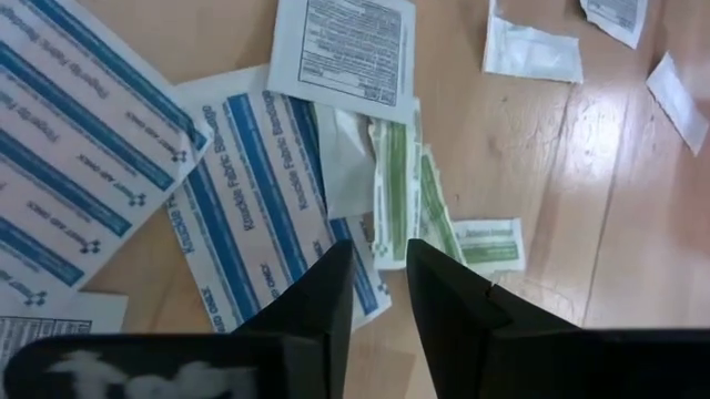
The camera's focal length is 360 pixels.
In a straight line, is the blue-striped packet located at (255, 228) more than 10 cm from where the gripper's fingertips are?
Nope.
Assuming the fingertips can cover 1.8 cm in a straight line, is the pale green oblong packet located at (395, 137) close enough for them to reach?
Nope.
